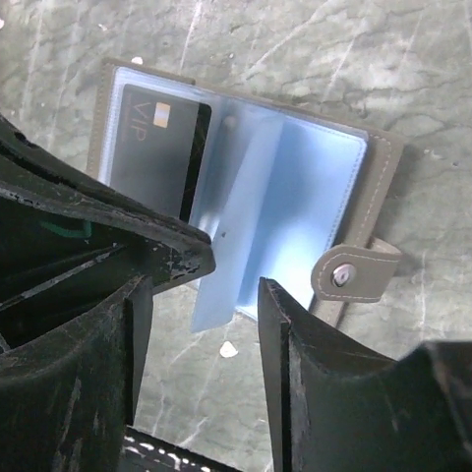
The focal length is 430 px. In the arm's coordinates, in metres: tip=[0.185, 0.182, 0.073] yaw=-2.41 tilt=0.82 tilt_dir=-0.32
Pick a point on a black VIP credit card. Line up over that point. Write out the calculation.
Black VIP credit card: pixel (165, 120)
Spot straight below the gripper: (267, 254)
Gap right in the picture ≈ -0.052 m
Gap up in the picture ≈ 0.062 m
Picture right, in the arm's axes = (cos(yaw), sin(yaw)) = (cos(-2.41), sin(-2.41)) = (-0.744, -0.668)
Picture up, in the arm's axes = (-sin(yaw), cos(yaw)) = (0.668, -0.744)
Move = gap right × picture right + gap up × picture up = -0.052 × (-0.744, -0.668) + 0.062 × (0.668, -0.744) = (0.080, -0.011) m
Target = tip + move = (0.185, 0.182) + (0.080, -0.011) = (0.265, 0.171) m
Length of the move = √(0.080² + (-0.011)²) = 0.081 m
Lined up already (within 0.02 m)? 0.081 ≥ 0.02, so no
